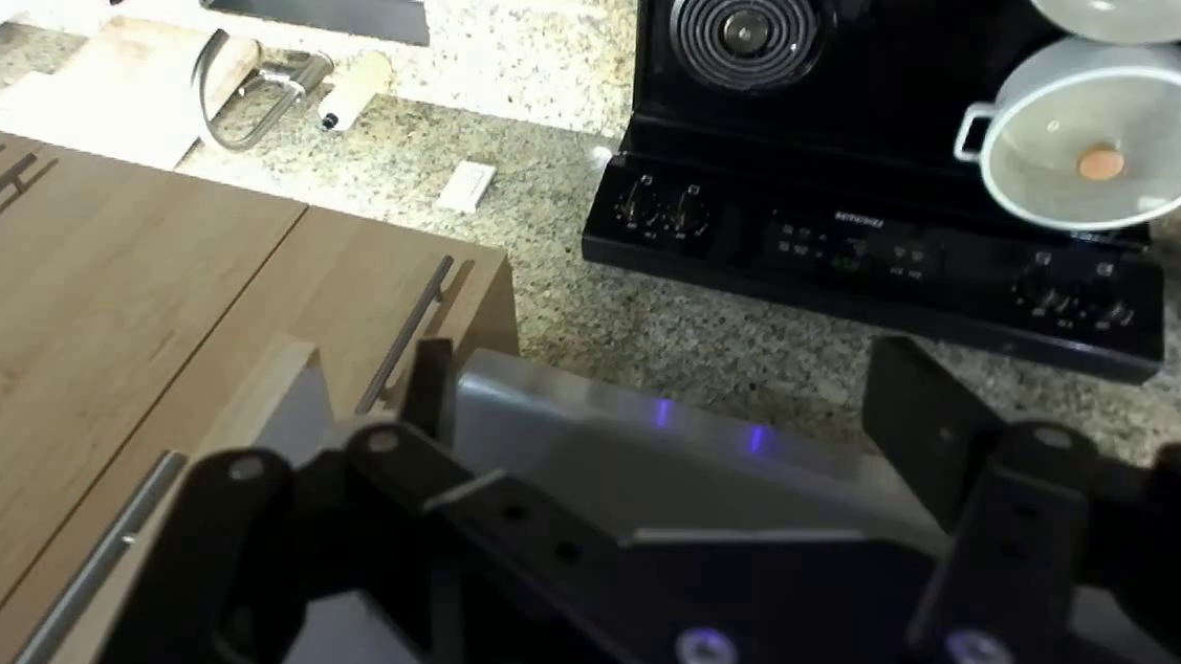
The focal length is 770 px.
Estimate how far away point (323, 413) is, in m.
0.333
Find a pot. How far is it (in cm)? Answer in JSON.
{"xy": [1083, 155], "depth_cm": 95.3}
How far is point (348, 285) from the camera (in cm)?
81.1
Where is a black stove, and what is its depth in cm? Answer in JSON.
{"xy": [835, 24], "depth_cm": 105.6}
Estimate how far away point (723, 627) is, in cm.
7.2
